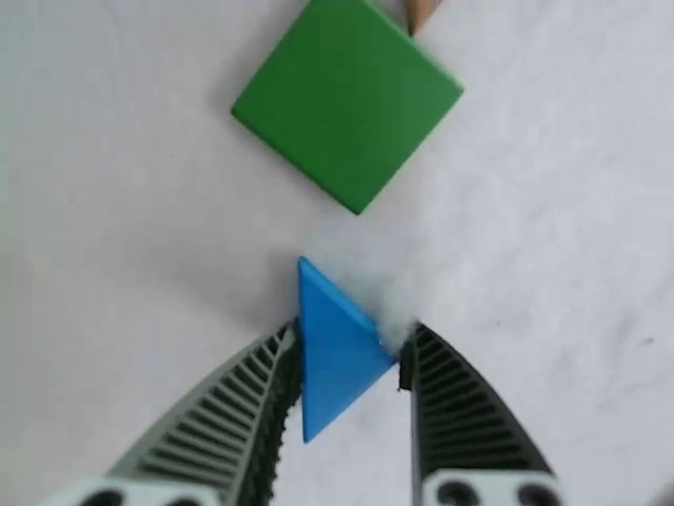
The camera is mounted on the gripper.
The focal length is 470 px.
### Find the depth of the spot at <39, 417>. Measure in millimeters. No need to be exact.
125

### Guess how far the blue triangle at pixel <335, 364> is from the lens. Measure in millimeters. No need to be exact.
115

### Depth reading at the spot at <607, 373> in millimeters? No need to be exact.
129

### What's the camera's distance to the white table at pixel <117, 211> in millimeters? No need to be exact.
110

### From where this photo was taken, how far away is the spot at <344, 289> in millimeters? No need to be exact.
118

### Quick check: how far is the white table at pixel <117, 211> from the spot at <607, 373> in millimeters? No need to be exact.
132

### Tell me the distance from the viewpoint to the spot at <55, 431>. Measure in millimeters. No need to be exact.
127

